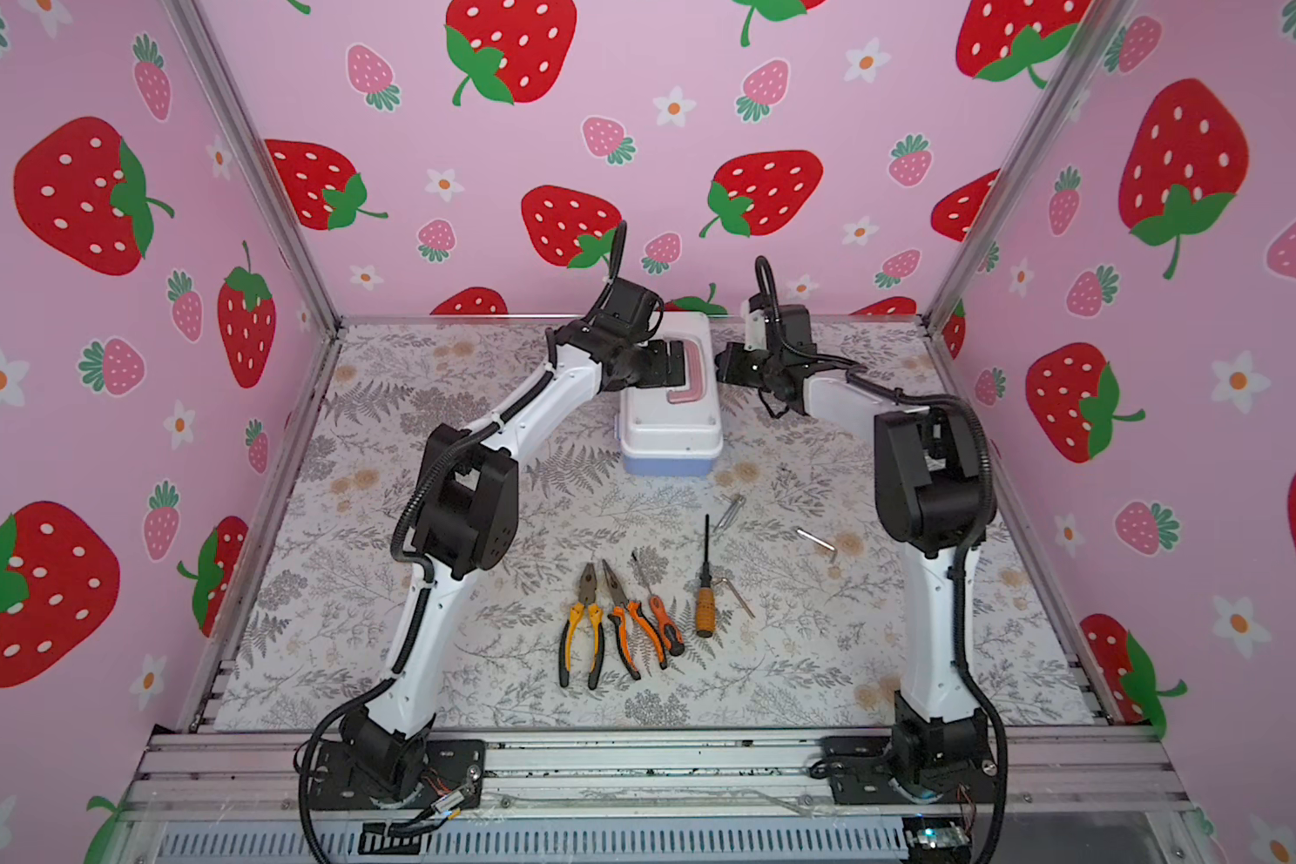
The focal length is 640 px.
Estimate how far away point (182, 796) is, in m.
0.748
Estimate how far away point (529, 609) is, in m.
0.890
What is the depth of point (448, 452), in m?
0.600
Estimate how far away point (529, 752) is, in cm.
78.2
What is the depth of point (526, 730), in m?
0.797
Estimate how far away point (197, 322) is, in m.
0.873
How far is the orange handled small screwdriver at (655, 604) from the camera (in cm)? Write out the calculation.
Edges: (630, 554), (680, 654)
Physical size ~ 15.2 cm
Apparent size = sqrt((680 - 630)**2 + (654 - 554)**2) = 112 px
Depth = focal length * physical size / apparent size = 640 * 15.2 / 112 = 86.9 cm
